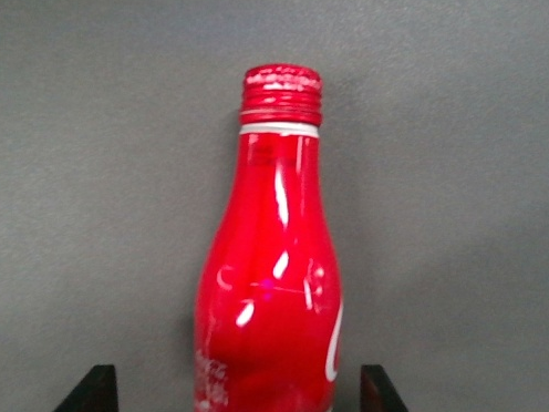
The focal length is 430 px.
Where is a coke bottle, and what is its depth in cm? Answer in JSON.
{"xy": [269, 298], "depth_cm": 12.8}
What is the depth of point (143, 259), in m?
0.177
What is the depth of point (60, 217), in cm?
17.5
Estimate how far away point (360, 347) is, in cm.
18.1
